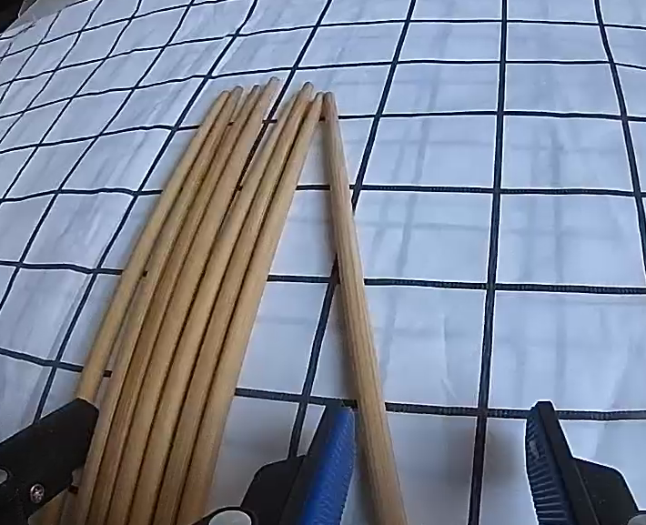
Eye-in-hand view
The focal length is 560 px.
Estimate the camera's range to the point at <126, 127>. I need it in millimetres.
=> 255 mm
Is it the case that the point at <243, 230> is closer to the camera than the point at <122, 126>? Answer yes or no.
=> yes
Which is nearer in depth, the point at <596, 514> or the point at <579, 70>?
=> the point at <596, 514>
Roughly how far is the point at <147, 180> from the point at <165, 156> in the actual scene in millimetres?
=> 14 mm
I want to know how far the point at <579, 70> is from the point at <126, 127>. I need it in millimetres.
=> 207 mm
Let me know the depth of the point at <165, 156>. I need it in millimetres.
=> 232 mm
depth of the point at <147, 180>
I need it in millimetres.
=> 225 mm
